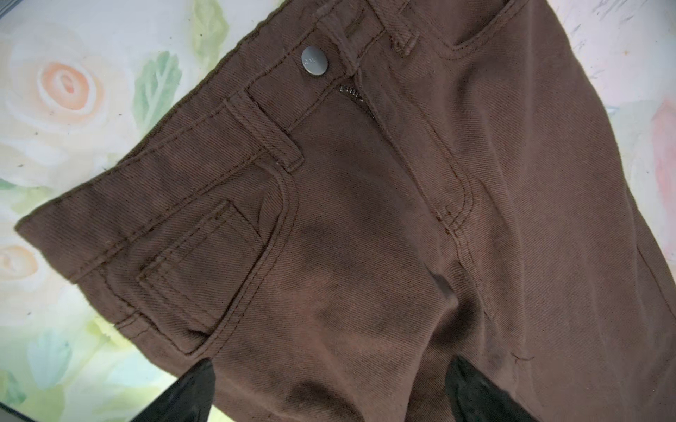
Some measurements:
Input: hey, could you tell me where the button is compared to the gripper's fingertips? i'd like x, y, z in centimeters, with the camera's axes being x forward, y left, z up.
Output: (5.3, 0.9, 15.0)
